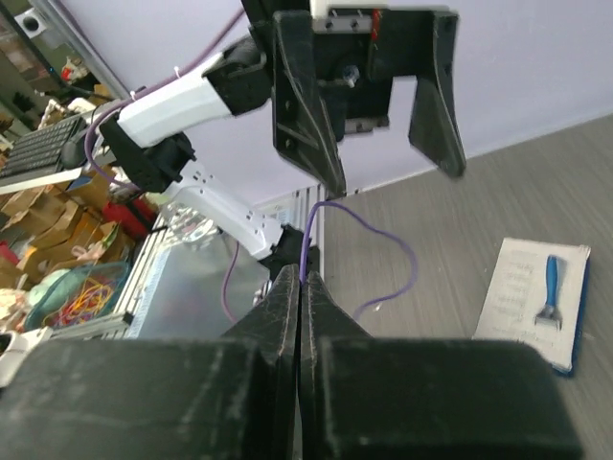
Looking at the spot at pixel 514,39 and the spot at pixel 408,33, the one further back is the spot at pixel 514,39.
From the lens, the spot at pixel 153,266 is about 103.0 cm away.
Seen from the camera, the spot at pixel 41,195 lies further off than the spot at pixel 502,140 by about 157.1 cm.
Taking depth into account, the spot at pixel 41,195 and the spot at pixel 502,140 are 263.9 cm apart.
The spot at pixel 153,266 lies at a distance from the spot at pixel 514,39 of about 99.1 cm.
